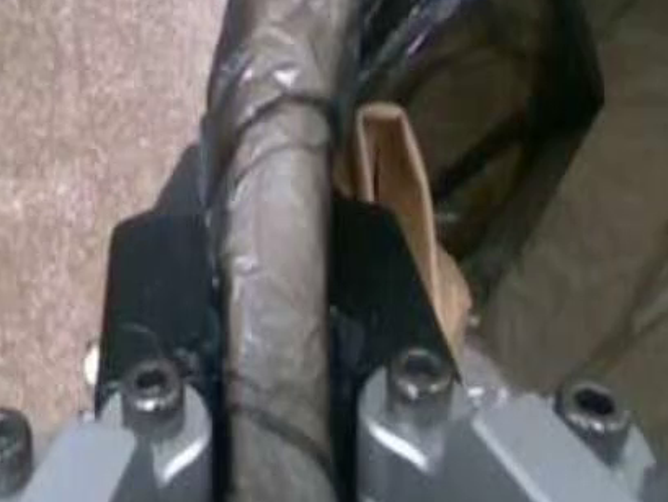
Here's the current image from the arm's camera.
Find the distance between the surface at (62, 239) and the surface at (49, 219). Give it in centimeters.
The Euclidean distance from the surface at (62, 239) to the surface at (49, 219) measures 1.8 cm.

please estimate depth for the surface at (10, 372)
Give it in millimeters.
Seen from the camera, the surface at (10, 372) lies at a depth of 517 mm.

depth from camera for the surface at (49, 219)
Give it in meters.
In this image, the depth of the surface at (49, 219) is roughly 0.566 m.

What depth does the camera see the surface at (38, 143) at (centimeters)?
Measured from the camera, the surface at (38, 143) is 59.1 cm away.

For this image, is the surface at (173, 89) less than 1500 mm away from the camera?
Yes.

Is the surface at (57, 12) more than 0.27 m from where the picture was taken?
Yes.

